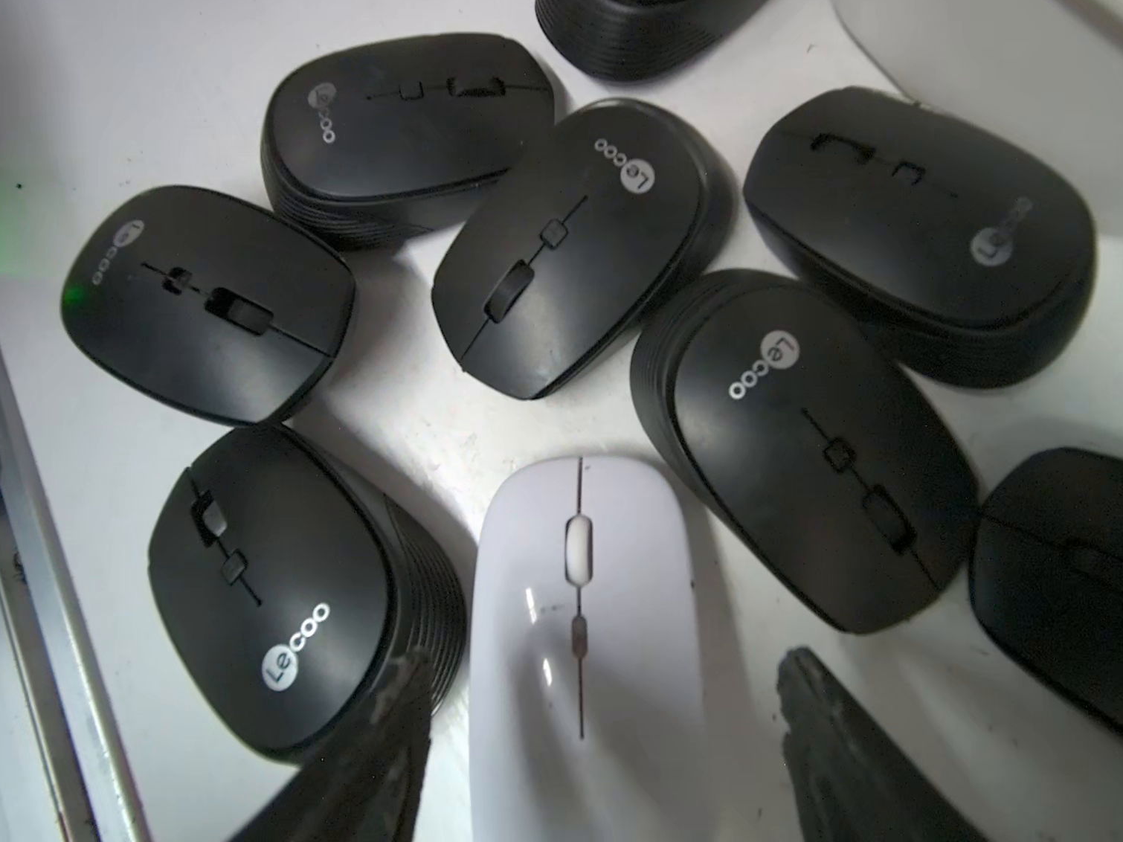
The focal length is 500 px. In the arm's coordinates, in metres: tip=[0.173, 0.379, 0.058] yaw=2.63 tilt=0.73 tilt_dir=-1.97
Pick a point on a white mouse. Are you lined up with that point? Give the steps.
White mouse: pixel (595, 772)
Where the gripper would land if it went straight down: (622, 649)
Error right in the image ≈ -0.006 m
Error up in the image ≈ -0.024 m
Image right, in the arm's axes = (cos(yaw), sin(yaw)) = (cos(2.63), sin(2.63)) = (-0.872, 0.490)
Image up, in the arm's axes = (-sin(yaw), cos(yaw)) = (-0.490, -0.872)
Move = error right * image right + error up * image up = -0.006 * (-0.872, 0.490) + (-0.024) * (-0.490, -0.872) = (0.017, 0.018) m
Goal = tip + move = (0.173, 0.379) + (0.017, 0.018) = (0.190, 0.397) m
Length of the move = sqrt(0.017^2 + 0.018^2) = 0.025 m
Lined up (within 0.02 m)? 0.025 >= 0.02, so no
